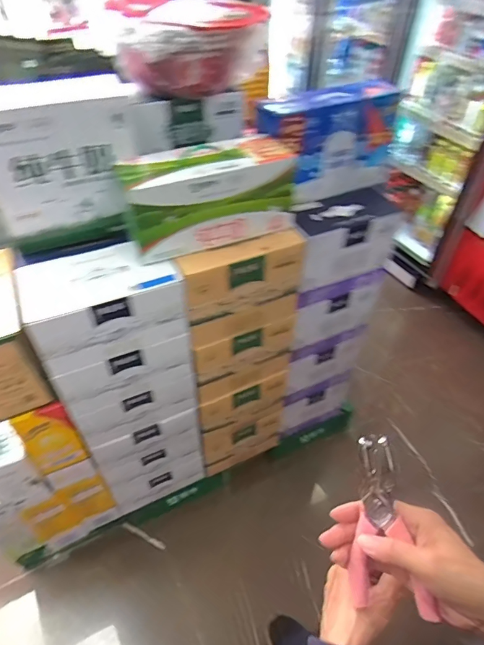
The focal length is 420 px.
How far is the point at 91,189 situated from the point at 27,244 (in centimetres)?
16.4

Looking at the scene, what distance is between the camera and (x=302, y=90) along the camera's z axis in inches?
95.58

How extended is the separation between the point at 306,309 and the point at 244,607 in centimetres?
86.8

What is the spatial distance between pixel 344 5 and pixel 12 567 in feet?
9.00

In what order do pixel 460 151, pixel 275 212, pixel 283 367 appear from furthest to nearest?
1. pixel 460 151
2. pixel 283 367
3. pixel 275 212

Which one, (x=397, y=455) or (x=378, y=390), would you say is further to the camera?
(x=378, y=390)

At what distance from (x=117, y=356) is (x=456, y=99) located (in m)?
1.50

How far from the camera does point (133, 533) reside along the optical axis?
1.31 metres

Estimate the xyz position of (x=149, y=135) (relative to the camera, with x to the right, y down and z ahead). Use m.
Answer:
(-0.183, -0.370, 0.825)

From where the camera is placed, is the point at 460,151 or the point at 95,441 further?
the point at 460,151

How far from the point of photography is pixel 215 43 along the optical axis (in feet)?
2.52

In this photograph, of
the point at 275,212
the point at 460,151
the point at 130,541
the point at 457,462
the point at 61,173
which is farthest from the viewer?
the point at 460,151

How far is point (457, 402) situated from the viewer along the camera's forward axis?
5.228ft

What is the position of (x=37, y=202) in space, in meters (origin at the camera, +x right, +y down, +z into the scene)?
(-0.373, -0.219, 0.763)

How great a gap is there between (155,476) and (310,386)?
524mm

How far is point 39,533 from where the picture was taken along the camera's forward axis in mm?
1106

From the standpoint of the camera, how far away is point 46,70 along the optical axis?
1.25 m

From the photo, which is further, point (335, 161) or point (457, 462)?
point (457, 462)

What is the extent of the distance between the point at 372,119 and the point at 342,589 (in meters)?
0.89

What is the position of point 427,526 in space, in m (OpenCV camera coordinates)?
(0.161, 0.177, 0.363)

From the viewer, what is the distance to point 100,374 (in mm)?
833

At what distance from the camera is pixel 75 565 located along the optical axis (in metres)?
1.26

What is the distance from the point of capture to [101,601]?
46.79 inches
